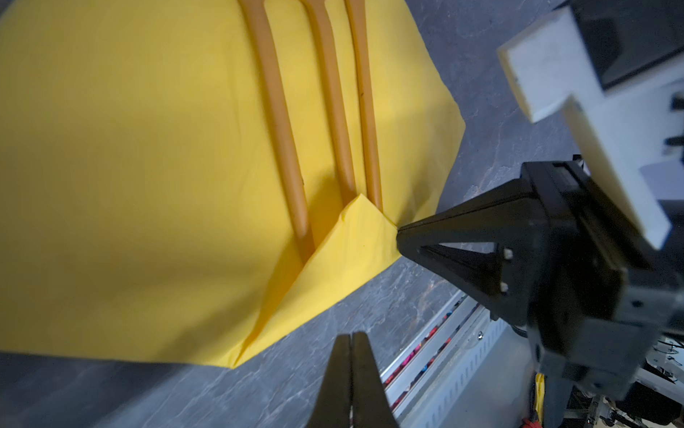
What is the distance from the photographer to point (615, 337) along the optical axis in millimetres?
89

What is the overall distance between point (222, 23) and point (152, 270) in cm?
8.8

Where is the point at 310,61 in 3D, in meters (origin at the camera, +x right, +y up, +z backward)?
(-0.014, 0.065, -0.110)

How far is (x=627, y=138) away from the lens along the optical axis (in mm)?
82

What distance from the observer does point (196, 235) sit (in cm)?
9.7

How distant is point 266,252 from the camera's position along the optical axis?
114 mm

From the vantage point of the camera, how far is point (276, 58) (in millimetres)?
100

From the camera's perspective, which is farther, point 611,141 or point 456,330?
point 456,330

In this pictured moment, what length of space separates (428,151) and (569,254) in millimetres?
97

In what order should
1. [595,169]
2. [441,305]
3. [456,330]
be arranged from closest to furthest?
[595,169] < [441,305] < [456,330]

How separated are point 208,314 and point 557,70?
0.159 m

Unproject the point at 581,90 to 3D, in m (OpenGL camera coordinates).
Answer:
(0.083, 0.040, -0.082)

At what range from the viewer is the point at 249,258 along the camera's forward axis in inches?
4.34

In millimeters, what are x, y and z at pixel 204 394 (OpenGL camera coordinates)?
(-62, -76, -112)

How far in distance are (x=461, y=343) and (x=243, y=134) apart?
28.6cm

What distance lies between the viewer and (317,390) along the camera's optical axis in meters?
0.068

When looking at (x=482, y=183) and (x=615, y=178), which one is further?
(x=482, y=183)

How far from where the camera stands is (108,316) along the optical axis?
86 mm

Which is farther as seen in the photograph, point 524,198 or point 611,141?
point 524,198

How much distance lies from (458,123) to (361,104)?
4.13 inches

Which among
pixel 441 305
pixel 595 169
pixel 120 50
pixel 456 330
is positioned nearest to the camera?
pixel 120 50

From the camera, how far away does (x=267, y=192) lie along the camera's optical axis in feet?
0.356

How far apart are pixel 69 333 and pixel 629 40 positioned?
0.199 metres
